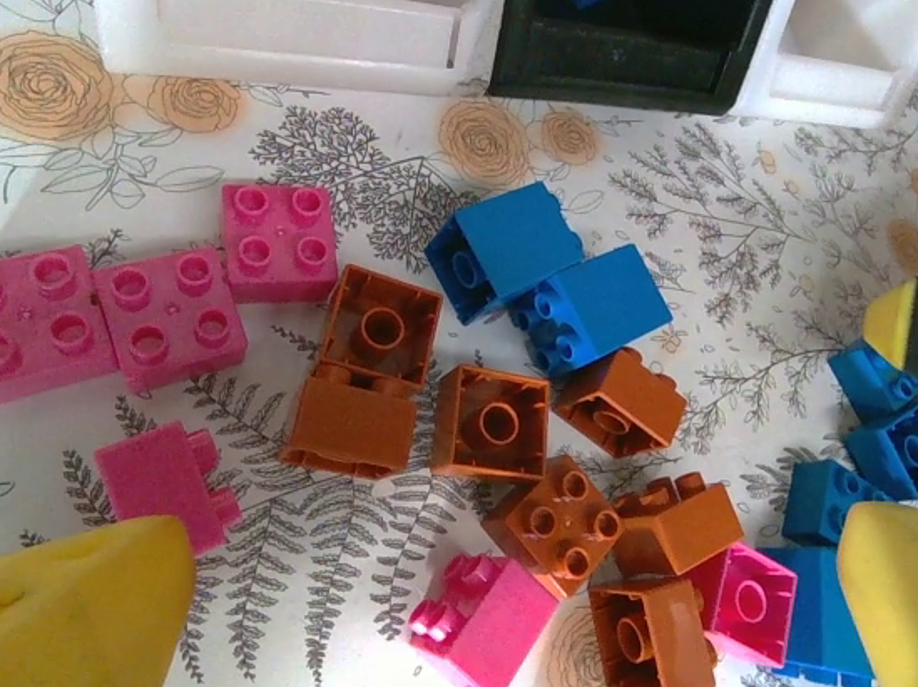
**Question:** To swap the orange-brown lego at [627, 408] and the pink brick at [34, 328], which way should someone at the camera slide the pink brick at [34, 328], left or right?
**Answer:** Right.

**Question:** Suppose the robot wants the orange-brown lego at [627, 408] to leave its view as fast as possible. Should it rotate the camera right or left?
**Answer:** Left.

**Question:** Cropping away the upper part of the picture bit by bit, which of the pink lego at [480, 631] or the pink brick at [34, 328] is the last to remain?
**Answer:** The pink lego.

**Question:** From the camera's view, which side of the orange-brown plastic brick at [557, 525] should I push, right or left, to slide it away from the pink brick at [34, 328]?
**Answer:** Left.

